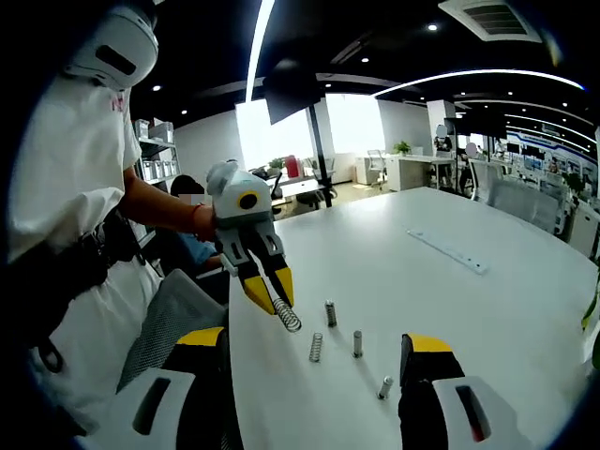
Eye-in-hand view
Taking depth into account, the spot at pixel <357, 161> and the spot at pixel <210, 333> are 514.4 cm apart.
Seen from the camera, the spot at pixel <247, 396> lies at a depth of 22.2 cm.
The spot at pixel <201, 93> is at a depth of 262.2 cm.
